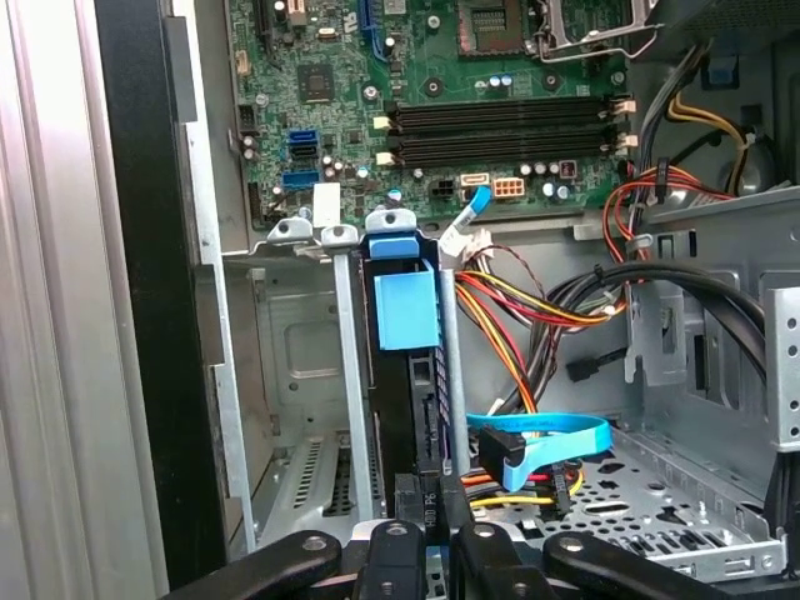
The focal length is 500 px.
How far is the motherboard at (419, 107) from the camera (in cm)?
29.9
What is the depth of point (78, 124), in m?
0.307
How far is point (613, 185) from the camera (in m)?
0.316
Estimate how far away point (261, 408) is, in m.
0.296
